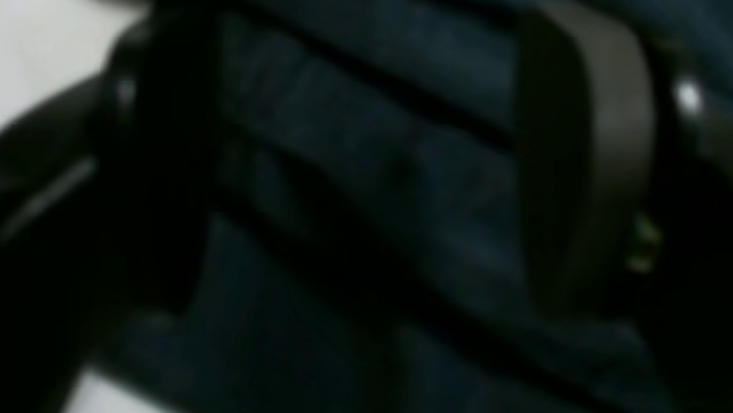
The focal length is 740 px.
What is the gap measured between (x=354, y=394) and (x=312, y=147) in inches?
2.21

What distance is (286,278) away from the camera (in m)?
0.171

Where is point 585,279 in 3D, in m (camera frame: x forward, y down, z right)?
(0.091, 0.008, 0.026)

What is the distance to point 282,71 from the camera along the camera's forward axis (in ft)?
0.554

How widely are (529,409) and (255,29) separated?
10.9cm

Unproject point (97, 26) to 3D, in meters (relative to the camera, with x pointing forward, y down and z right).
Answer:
(0.160, -0.040, -0.059)

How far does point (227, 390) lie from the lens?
169 millimetres

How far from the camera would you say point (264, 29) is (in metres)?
0.168

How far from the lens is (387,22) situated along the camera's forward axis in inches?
6.65

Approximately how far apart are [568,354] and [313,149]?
76 mm

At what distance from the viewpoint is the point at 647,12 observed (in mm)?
184

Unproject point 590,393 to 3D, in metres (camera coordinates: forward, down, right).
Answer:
(0.182, 0.043, 0.053)

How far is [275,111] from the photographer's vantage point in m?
0.168

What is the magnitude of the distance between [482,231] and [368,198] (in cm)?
2.8

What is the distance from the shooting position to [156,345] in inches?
6.52

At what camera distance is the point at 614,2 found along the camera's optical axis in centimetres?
18.2
